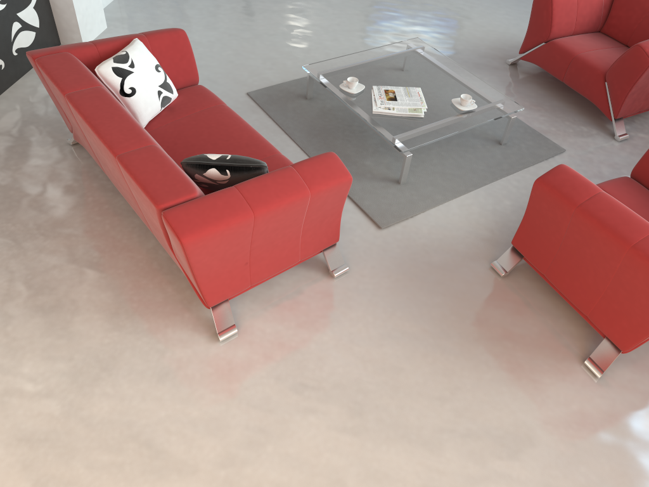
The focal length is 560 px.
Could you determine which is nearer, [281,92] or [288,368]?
[288,368]

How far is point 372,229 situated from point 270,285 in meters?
0.75

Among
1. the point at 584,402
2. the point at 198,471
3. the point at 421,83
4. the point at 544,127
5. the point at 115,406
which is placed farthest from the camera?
the point at 544,127

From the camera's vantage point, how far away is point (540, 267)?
3010 millimetres

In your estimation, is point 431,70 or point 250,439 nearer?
point 250,439

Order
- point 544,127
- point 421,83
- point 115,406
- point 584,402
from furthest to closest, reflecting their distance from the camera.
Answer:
point 544,127 > point 421,83 > point 584,402 > point 115,406

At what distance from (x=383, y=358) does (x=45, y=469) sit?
1.51m

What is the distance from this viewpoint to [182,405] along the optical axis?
2.47 m

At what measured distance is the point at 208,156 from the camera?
257cm

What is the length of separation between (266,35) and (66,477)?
395 centimetres

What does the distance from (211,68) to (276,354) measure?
274 cm

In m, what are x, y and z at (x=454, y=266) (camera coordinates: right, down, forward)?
(0.73, 0.13, 3.19)

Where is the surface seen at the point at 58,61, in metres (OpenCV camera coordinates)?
(-1.42, -0.97, 3.00)

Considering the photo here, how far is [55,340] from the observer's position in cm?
265

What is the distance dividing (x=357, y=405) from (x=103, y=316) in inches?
51.6

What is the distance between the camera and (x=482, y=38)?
5278mm

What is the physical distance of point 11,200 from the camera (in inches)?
129

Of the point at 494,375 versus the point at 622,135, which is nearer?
the point at 494,375

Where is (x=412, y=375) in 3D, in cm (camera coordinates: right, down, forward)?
(42, 63, 267)

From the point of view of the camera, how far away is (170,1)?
531 centimetres

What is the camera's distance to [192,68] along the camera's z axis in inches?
140

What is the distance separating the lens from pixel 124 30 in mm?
4848

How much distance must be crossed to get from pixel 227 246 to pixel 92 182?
147 centimetres
